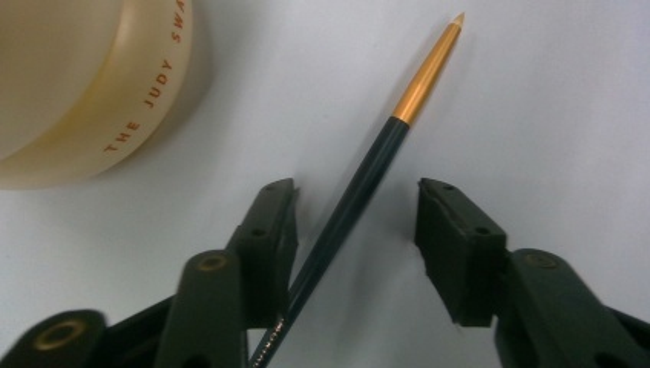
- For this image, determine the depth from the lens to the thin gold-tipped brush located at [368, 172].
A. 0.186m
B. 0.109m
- B
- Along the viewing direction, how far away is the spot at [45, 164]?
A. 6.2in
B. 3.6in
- B
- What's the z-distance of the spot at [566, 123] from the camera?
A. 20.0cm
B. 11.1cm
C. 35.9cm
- B
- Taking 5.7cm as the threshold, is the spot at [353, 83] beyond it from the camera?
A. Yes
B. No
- A
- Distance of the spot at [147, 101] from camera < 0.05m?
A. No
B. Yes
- A
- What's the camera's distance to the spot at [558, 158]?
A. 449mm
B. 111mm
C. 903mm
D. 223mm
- B
